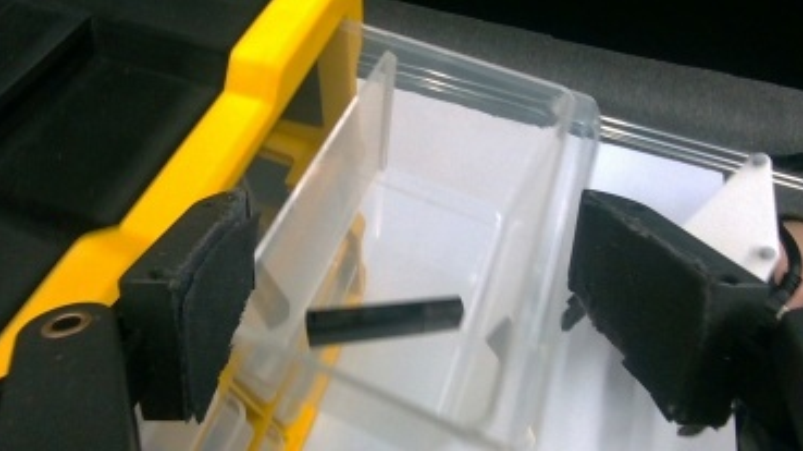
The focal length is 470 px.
Q: Can u tell how long the black stick seen at (384, 321) is
Use cm.
A: 6.2 cm
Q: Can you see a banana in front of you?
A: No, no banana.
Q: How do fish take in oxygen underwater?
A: Most fish take in oxygen from the water through their gills.
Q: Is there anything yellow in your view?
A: Yes, there is a yellow frame on the left side of the view.
Q: Teleop here, how wide is the black stick seen at (384, 321) so I can set the jaws in cm?
A: 1.4 cm
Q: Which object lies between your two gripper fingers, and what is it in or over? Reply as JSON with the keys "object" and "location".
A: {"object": "short black bar", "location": "in or over the clear plastic bin"}
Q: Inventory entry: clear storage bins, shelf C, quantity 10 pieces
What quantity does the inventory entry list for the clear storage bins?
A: 10 pieces
